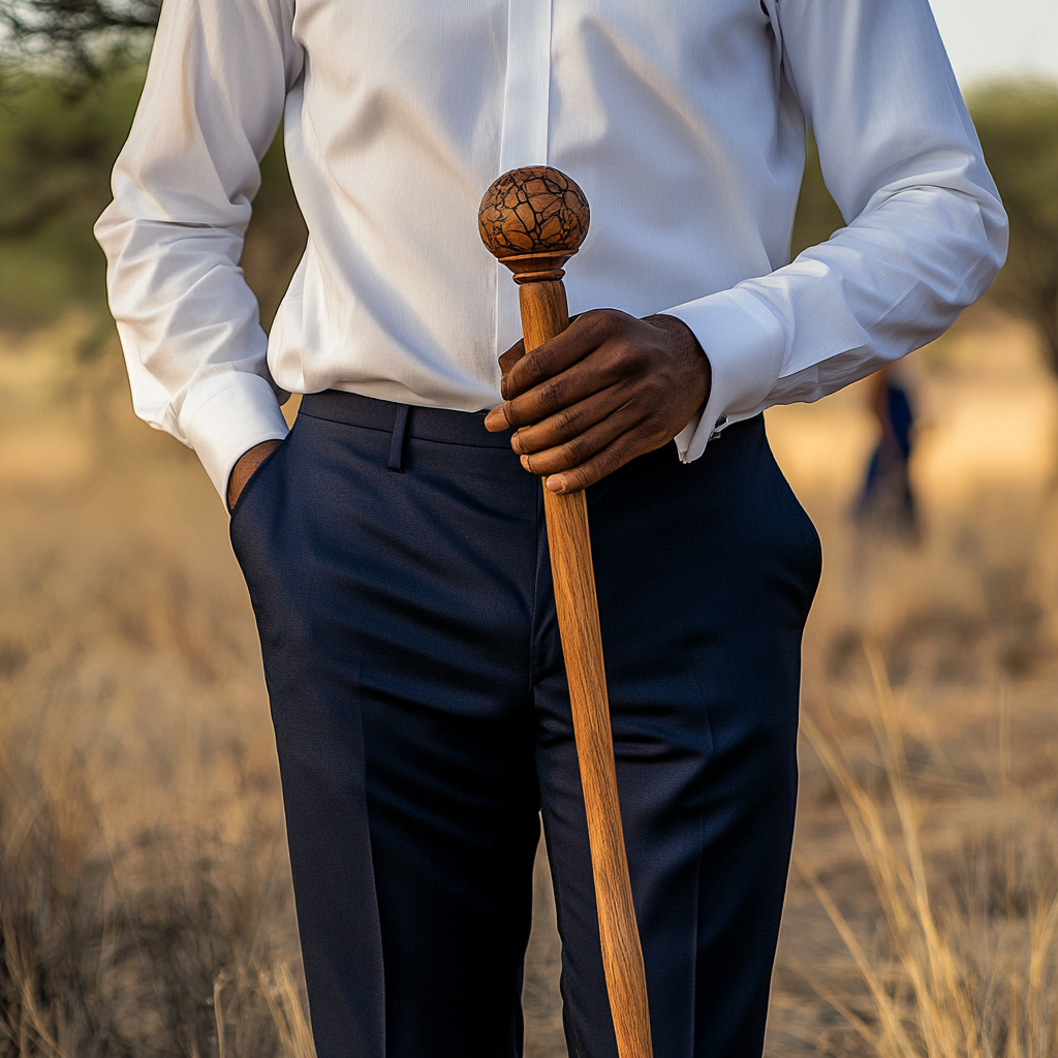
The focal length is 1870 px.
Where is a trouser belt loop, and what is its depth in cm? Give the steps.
Location: (398, 440)
Edges: (395, 470), (402, 404)
Size in pixels = sqrt((402 - 395)**2 + (470 - 404)**2) = 66 px
Actual size ~ 4.6 cm
Depth = focal length * actual size / size in pixels = 1870 * 4.6 / 66 = 130.3 cm
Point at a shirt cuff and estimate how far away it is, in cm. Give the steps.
Location: (732, 361)
Edges: (695, 458), (746, 291)
Size in pixels = sqrt((746 - 695)**2 + (458 - 291)**2) = 175 px
Actual size ~ 11.3 cm
Depth = focal length * actual size / size in pixels = 1870 * 11.3 / 175 = 120.7 cm
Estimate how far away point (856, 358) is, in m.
1.276
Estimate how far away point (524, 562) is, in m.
1.271
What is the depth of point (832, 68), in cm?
131.4
